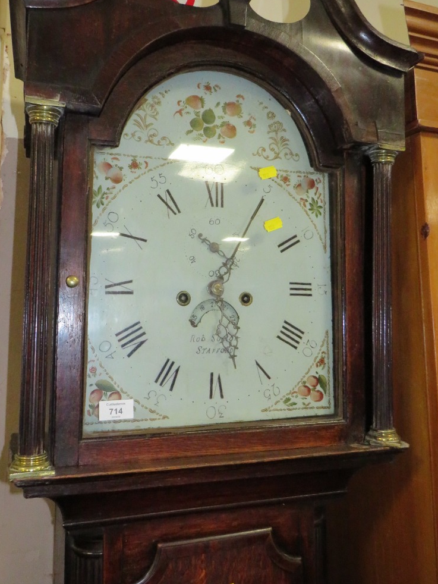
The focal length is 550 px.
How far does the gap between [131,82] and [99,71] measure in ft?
0.20

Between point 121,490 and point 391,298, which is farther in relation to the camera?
point 391,298

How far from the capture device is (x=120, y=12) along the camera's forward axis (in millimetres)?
769

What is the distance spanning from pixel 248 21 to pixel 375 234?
1.25 feet

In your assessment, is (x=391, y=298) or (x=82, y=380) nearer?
(x=82, y=380)

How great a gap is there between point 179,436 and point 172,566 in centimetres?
18

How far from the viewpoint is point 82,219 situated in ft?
2.49

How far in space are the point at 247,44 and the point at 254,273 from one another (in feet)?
1.18

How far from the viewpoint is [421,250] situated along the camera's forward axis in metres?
0.92

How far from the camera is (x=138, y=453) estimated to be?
0.76 m

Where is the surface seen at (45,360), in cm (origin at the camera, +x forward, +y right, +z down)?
(72, -23, 9)

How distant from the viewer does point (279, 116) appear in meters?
0.90

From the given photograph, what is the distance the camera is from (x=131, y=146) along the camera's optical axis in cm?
81

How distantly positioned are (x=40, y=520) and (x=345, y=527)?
59cm

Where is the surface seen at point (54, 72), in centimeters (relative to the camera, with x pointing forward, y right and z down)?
(73, -22, -30)

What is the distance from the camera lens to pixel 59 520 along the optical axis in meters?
1.03

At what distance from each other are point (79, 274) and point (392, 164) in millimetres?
532

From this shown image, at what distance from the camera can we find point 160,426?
785 millimetres

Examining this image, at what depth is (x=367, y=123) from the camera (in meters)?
0.87

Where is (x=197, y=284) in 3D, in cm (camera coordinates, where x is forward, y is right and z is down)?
(83, -3, -1)
